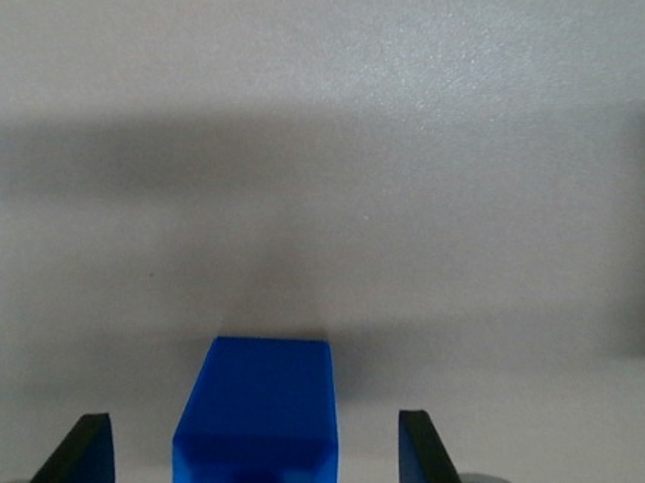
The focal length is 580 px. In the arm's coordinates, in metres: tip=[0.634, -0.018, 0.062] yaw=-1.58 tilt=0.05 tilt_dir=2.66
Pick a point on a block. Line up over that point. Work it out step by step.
Block: at (259, 464)
Going straight down, the gripper lands at: (276, 323)
Gap right in the picture ~ -0.001 m
Gap up in the picture ~ -0.012 m
Picture right, in the arm's axes = (cos(yaw), sin(yaw)) = (cos(-1.58), sin(-1.58)) = (-0.009, -1.000)
Picture up, in the arm's axes = (-sin(yaw), cos(yaw)) = (1.000, -0.009)
Move = gap right * picture right + gap up * picture up = -0.001 * (-0.009, -1.000) + (-0.012) * (1.000, -0.009) = (-0.012, 0.001) m
Target = tip + move = (0.634, -0.018) + (-0.012, 0.001) = (0.622, -0.017) m
Length of the move = sqrt((-0.012)**2 + 0.001**2) = 0.012 m
Lined up before the move (within 0.02 m)? 0.012 < 0.02, so yes
